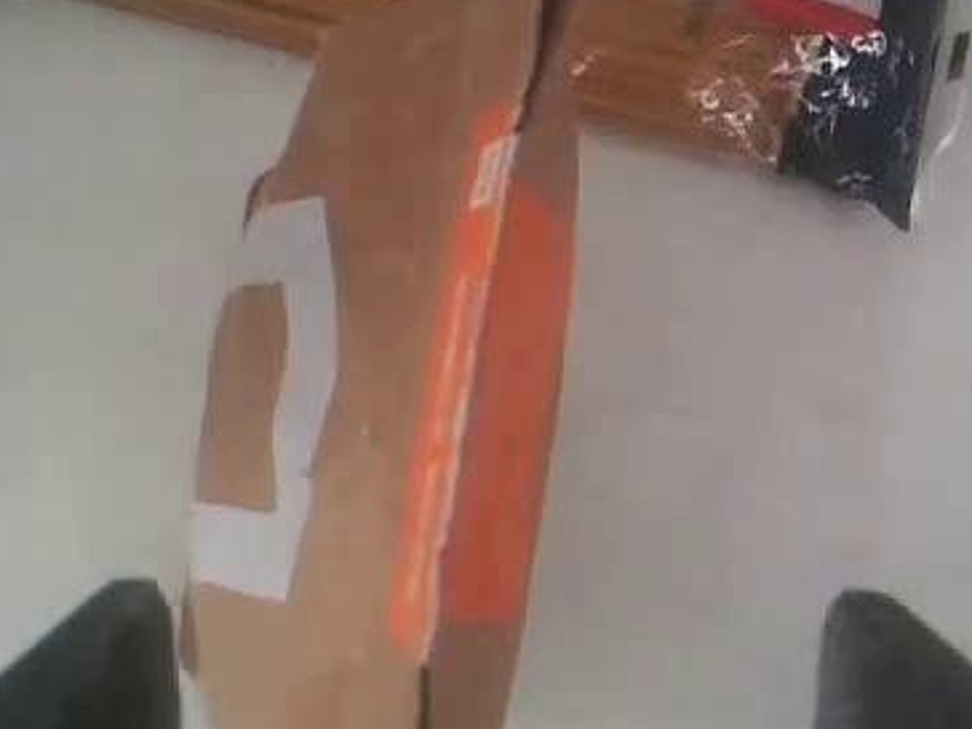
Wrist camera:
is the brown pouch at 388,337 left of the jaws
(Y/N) Y.
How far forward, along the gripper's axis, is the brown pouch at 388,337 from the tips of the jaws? 7.3 cm.
